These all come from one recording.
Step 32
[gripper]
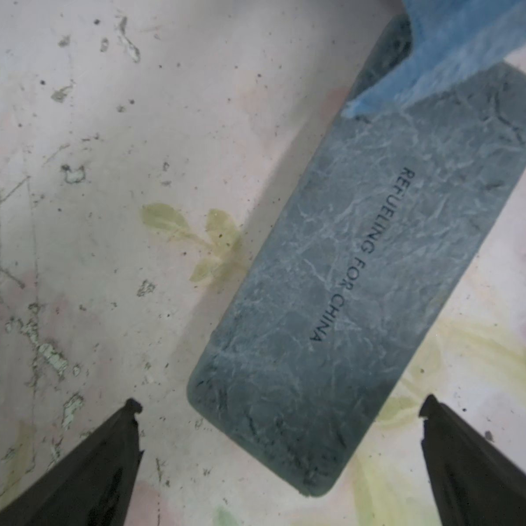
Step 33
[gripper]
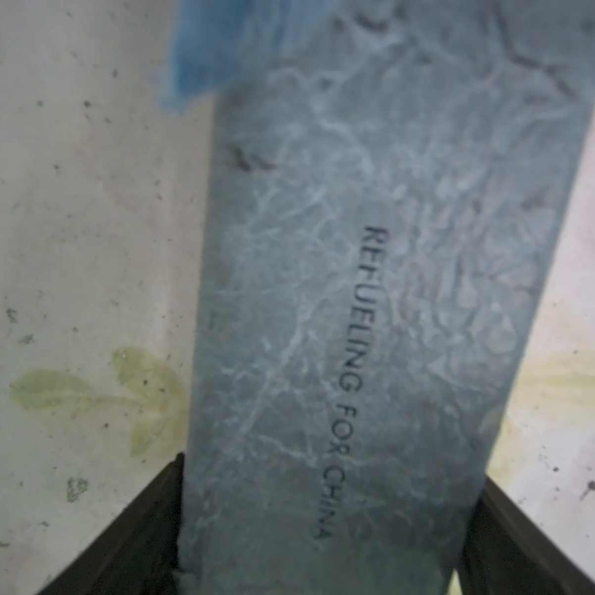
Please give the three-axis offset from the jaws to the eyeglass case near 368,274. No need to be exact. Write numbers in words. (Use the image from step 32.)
right by thirty millimetres / up by thirty-five millimetres / forward by twenty-nine millimetres
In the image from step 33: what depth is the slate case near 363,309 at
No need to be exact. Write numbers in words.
sixty-five millimetres
